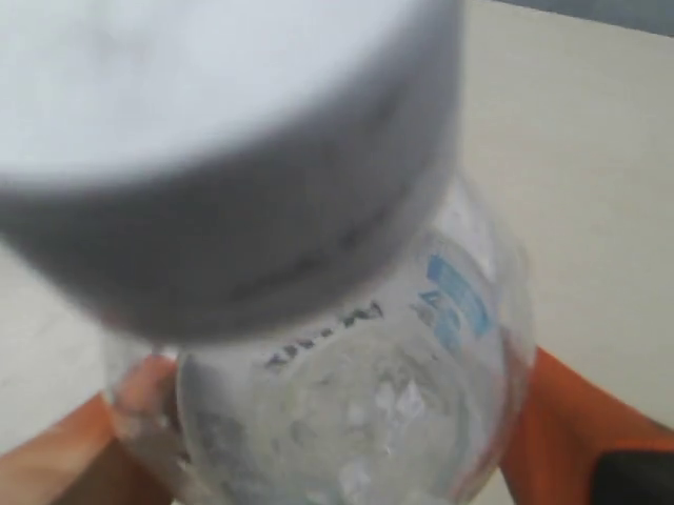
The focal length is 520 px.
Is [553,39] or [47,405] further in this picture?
[553,39]

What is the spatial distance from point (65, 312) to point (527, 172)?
0.356 metres

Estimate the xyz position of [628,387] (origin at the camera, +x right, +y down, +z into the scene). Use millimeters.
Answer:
(176, 94, 315)

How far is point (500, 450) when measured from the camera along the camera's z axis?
10.4 cm

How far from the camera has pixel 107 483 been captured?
7.6cm

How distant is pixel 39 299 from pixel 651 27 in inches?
23.96

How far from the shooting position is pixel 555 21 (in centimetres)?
49.8

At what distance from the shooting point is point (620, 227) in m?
0.373

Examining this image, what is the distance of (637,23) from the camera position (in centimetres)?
53.3

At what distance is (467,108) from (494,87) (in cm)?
3.7

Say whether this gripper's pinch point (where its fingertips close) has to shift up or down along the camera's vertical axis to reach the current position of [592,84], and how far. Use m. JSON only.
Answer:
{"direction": "up", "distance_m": 0.161}

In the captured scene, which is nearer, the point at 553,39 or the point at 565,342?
the point at 565,342

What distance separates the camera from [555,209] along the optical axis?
1.263 feet

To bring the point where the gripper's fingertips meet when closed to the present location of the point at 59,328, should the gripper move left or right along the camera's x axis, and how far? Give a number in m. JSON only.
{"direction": "left", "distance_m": 0.193}

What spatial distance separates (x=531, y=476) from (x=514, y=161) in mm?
349

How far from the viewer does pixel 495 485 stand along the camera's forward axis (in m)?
0.296

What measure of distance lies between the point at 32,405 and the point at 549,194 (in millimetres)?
386

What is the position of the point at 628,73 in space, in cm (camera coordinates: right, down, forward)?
(25.7, -13.9, 46.1)

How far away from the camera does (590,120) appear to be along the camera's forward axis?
1.415 ft

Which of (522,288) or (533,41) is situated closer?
(522,288)

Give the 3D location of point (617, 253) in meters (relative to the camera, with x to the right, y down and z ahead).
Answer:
(0.195, 0.015, 0.363)

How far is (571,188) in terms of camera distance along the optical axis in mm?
394

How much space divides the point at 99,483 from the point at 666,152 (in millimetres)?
454

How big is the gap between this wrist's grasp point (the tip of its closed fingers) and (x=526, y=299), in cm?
26.0

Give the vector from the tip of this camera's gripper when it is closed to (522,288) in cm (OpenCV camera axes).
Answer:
(12.5, 0.5, 23.1)
